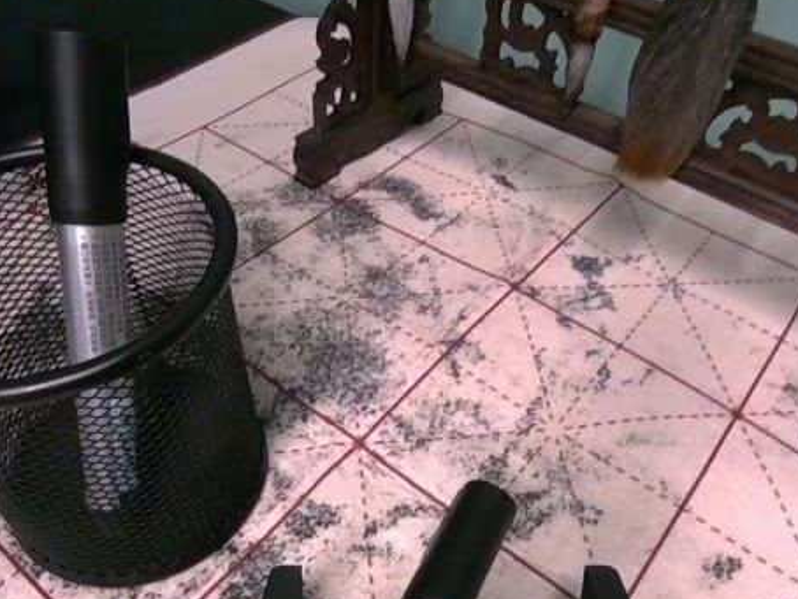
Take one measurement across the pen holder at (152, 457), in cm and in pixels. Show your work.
True size ≈ 12.1 cm
Opposite edges: (24, 152), (83, 582)
Size in pixels = sqrt((83 - 24)^2 + (582 - 152)^2) = 434 px
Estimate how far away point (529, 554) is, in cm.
21.8
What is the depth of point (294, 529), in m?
0.219
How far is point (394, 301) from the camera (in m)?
0.285
